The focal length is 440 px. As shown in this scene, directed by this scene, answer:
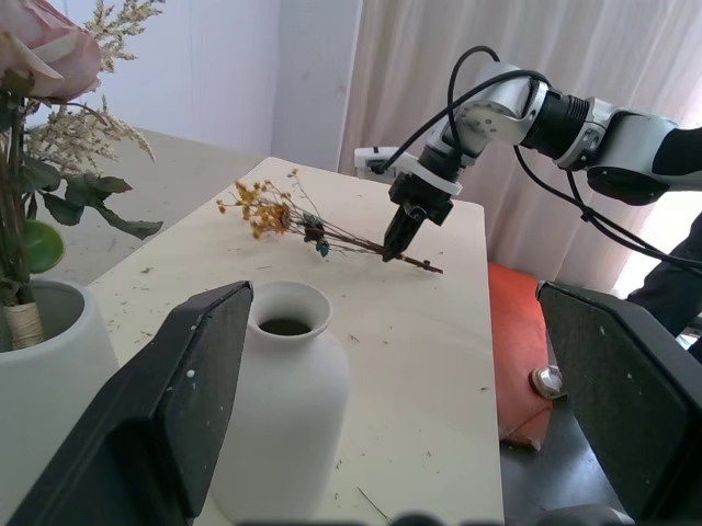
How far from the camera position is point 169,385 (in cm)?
6.2

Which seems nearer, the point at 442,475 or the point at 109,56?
the point at 109,56

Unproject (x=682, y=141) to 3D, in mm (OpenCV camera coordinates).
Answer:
(280, -107, 361)

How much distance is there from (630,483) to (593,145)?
0.41 metres

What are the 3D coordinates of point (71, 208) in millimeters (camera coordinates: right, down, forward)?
(-133, -28, 202)

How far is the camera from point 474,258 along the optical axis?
0.58 metres

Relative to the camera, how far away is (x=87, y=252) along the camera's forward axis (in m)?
0.45

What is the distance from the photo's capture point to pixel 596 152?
1.333 feet

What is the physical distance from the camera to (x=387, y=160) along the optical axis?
480 millimetres

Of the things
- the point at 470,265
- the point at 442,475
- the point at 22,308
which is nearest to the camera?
the point at 22,308

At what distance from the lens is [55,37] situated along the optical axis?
152 mm

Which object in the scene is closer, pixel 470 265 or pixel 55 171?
pixel 55 171

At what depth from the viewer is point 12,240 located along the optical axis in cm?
17.8

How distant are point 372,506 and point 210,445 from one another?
232mm

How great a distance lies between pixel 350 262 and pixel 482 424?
9.66 inches

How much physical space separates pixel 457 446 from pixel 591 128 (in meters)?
0.31

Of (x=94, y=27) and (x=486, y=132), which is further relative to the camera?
(x=486, y=132)

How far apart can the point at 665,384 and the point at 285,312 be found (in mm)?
189

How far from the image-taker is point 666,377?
6.2 cm

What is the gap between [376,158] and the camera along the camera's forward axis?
483 mm

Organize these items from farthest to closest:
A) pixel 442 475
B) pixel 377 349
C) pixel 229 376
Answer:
pixel 377 349
pixel 442 475
pixel 229 376

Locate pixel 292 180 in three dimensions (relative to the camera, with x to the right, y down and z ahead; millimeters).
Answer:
(-100, -146, 719)

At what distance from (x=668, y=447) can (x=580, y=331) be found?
1.03 inches
